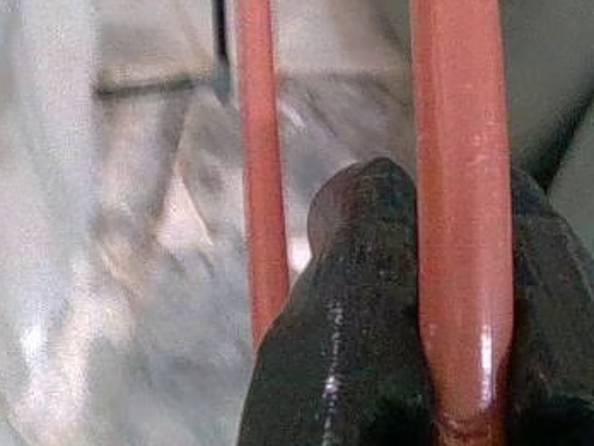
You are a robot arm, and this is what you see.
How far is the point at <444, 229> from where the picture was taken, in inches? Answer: 2.5 in.
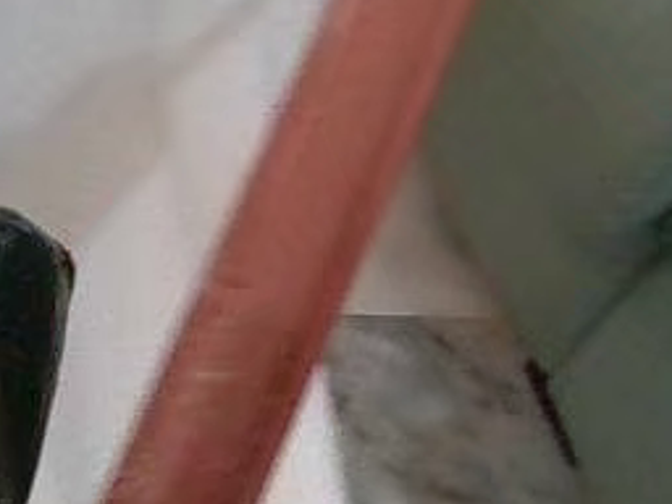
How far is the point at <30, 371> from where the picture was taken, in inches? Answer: 3.6 in.
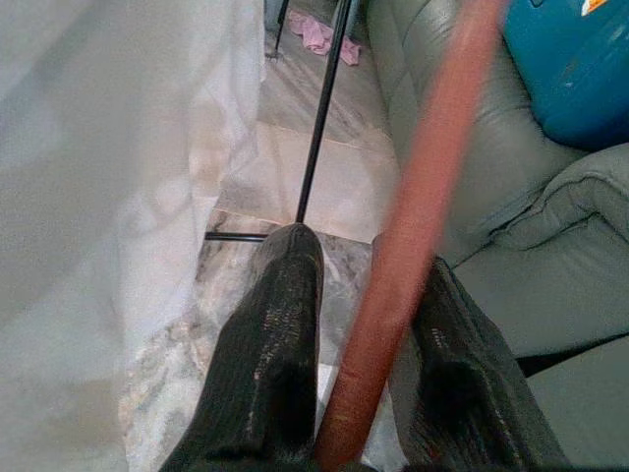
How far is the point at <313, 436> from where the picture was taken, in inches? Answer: 2.6 in.
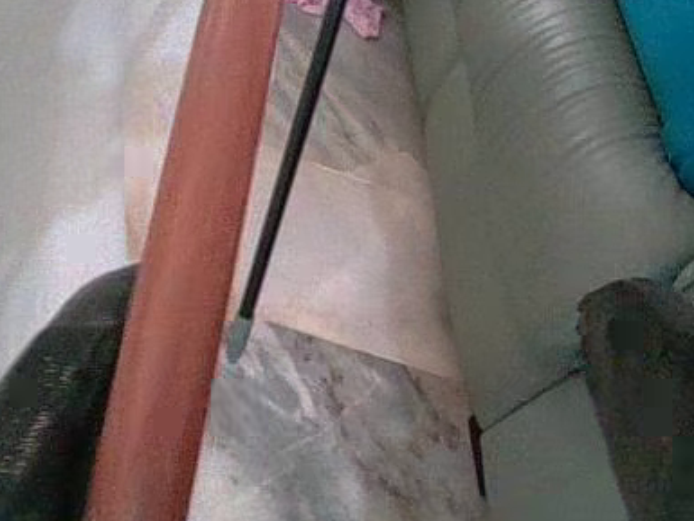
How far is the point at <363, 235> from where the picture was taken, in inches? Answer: 41.1 in.
